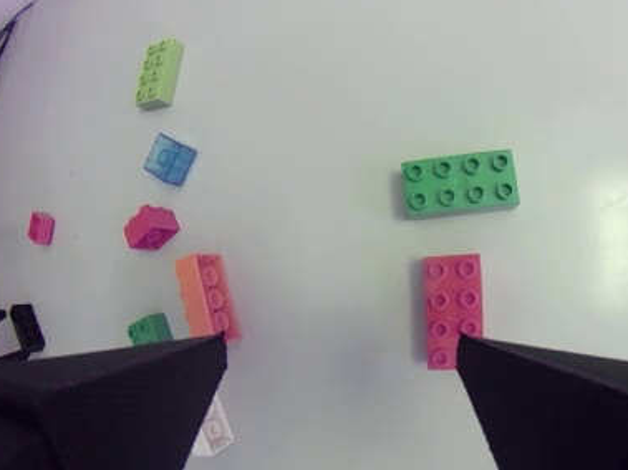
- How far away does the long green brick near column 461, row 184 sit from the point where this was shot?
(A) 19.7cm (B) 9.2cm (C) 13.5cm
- (A)
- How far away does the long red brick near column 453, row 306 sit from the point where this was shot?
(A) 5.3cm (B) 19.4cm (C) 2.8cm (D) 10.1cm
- (B)
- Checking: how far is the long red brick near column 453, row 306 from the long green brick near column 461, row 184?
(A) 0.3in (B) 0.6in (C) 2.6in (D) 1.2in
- (C)
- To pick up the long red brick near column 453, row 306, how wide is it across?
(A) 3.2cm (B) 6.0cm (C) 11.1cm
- (A)
